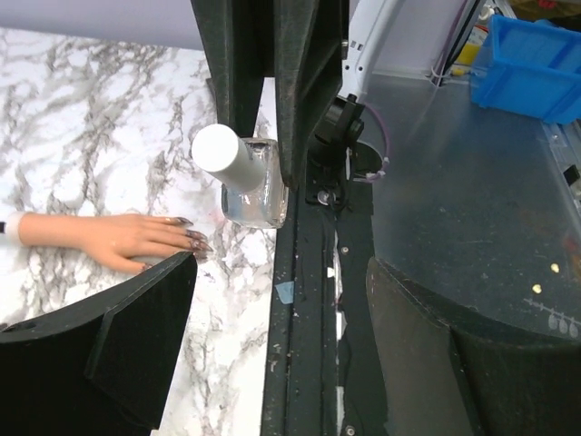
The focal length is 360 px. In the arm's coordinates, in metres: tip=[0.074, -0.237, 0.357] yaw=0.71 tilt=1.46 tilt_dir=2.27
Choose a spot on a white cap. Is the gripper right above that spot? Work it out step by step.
White cap: pixel (221, 153)
Where the gripper would land: (267, 392)
Error right in the picture ≈ -0.020 m
Error up in the picture ≈ 0.011 m
Picture right, in the arm's axes = (cos(yaw), sin(yaw)) = (cos(0.71), sin(0.71)) = (0.758, 0.652)
Picture up, in the arm's axes = (-sin(yaw), cos(yaw)) = (-0.652, 0.758)
Move = error right * picture right + error up * picture up = -0.020 * (0.758, 0.652) + 0.011 * (-0.652, 0.758) = (-0.022, -0.005) m
New position = tip + move = (0.074, -0.237) + (-0.022, -0.005) = (0.052, -0.242) m
Length of the move = sqrt((-0.022)^2 + (-0.005)^2) = 0.023 m
Lined up (within 0.02 m)? 0.023 >= 0.02, so no
